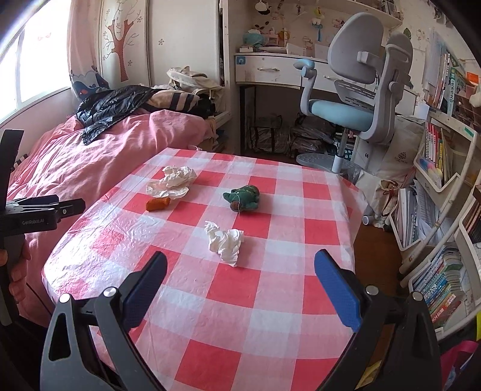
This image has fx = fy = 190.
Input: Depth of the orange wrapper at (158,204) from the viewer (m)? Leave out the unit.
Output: 0.313
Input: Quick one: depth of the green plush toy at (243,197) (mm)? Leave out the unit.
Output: 305
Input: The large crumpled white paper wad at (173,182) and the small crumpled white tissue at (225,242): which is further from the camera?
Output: large crumpled white paper wad
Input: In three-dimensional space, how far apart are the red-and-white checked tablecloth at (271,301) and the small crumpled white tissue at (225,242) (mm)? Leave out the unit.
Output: 96
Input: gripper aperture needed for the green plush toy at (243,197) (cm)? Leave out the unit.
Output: 5.5
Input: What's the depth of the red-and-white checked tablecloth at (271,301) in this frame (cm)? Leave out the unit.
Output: 19.2
